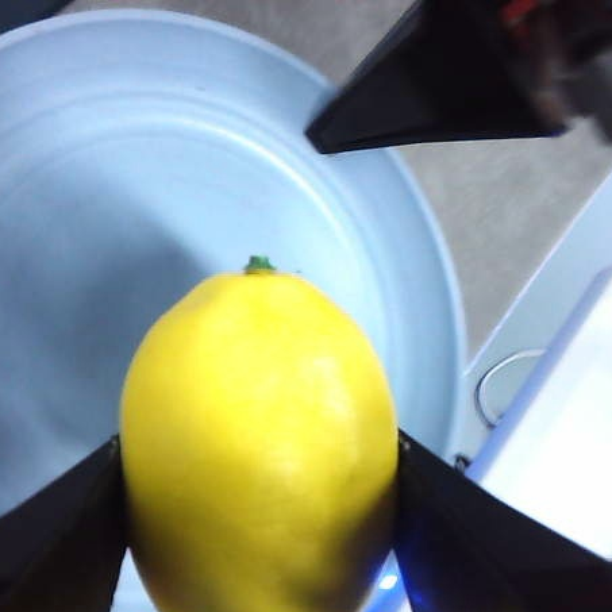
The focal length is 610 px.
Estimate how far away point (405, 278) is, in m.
0.260
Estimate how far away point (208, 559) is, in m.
0.102
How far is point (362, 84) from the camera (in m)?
0.207
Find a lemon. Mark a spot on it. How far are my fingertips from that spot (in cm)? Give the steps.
Where the fingertips would meet: pixel (258, 449), depth ≈ 13.3 cm
Lemon: pixel (260, 454), depth ≈ 9.9 cm
Ahead = object depth − fingertip depth = 9.9 − 13.3 = -3.4 cm
Right of the fingertips ≈ 0.0 cm
Down from the fingertips ≈ -0.6 cm
Total distance = √(ahead² + right² + down²) = √((-3.4)² + 0.0² + (-0.6)²) = 3.5 cm
